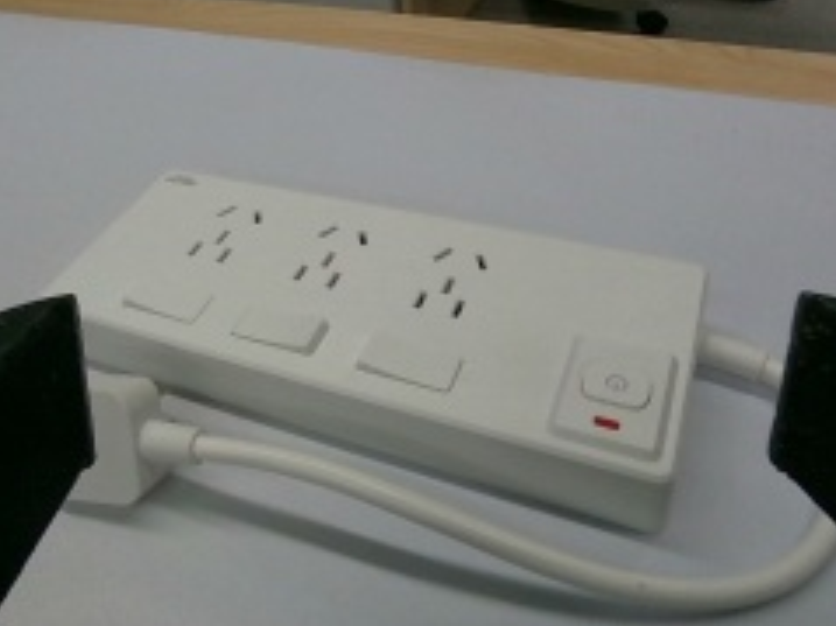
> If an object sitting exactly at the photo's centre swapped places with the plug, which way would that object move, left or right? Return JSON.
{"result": "left"}
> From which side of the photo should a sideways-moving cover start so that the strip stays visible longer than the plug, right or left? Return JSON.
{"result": "left"}
